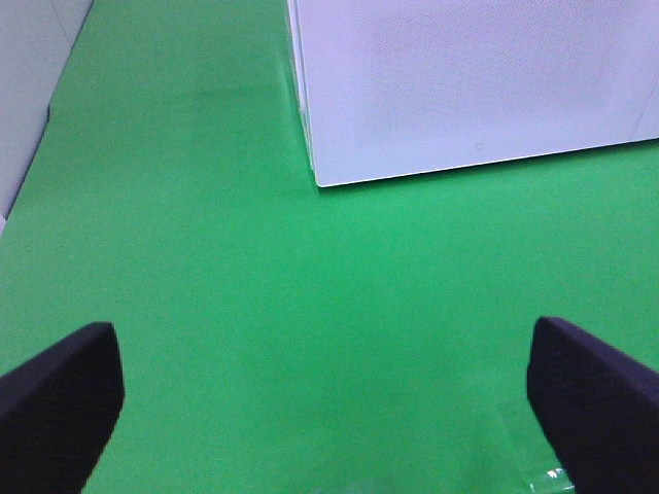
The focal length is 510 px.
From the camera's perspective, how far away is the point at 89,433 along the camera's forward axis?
105mm

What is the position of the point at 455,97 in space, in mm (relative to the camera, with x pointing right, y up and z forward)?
(122, 122, 487)

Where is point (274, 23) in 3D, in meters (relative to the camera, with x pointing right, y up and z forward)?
(-0.089, 0.339, 0.859)

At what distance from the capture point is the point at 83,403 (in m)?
0.103

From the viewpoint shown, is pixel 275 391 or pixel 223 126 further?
pixel 223 126

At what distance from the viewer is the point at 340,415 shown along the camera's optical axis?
0.382 metres

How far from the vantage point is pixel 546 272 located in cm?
46.1

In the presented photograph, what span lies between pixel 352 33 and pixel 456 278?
23.2 centimetres

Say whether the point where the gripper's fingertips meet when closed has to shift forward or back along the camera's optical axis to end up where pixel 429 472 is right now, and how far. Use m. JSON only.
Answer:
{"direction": "forward", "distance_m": 0.229}

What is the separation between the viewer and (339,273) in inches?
18.79

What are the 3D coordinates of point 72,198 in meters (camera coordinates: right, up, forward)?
(-0.289, 0.030, 0.581)

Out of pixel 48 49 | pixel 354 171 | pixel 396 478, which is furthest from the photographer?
pixel 48 49

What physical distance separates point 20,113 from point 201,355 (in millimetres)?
430

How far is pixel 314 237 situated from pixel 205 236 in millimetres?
113

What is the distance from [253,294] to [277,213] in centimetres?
10.6

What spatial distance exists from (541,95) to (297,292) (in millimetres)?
306

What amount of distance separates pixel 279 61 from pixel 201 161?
244 millimetres

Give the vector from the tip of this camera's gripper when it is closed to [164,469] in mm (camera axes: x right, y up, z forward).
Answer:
(-116, -143, 244)

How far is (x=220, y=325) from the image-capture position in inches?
17.55

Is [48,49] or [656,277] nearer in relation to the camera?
[656,277]

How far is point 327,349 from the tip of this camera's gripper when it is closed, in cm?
31.0

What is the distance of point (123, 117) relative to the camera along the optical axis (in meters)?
0.689

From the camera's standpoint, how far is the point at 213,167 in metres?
0.603

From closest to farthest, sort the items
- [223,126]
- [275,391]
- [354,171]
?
1. [275,391]
2. [354,171]
3. [223,126]

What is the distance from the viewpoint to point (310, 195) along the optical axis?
556mm

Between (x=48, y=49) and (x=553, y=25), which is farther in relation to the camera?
(x=48, y=49)

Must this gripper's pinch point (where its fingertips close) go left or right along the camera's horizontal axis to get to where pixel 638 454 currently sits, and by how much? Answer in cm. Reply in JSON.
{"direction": "right", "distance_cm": 5.2}
